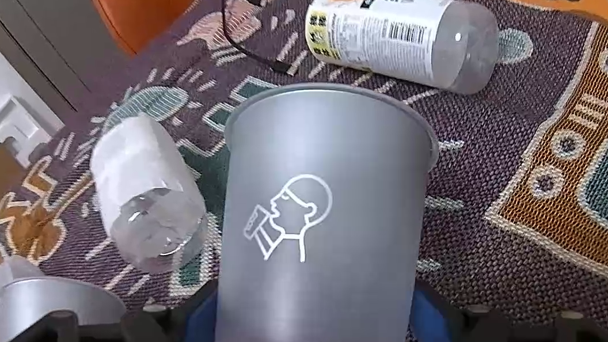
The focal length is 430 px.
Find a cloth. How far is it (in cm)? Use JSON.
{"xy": [551, 167], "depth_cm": 22.0}
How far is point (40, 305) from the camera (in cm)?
19.1
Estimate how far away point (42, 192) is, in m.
0.398
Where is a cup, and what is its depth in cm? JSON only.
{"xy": [330, 164], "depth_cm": 11.6}
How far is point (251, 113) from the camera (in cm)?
12.9
